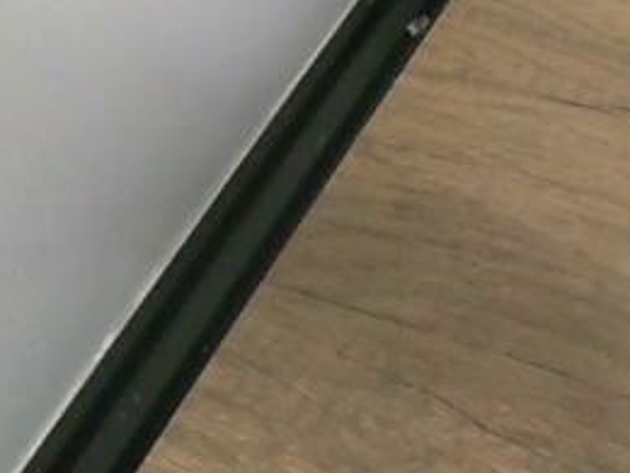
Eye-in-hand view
The spot at <187, 156> vs the spot at <37, 226>, which is nearer the lens?
Answer: The spot at <37, 226>
The spot at <367, 64> vs the spot at <282, 214>, which is nearer the lens?
Answer: The spot at <282, 214>
The spot at <136, 212> vs the spot at <321, 88>, which is nearer the lens?
Answer: The spot at <136, 212>
Let me know the depth of the spot at <190, 292>. Report lengths in cm.
Answer: About 43.7 cm
How far does the spot at <187, 156> sit from the spot at <282, 214>, in cm?
Answer: About 5.3 cm
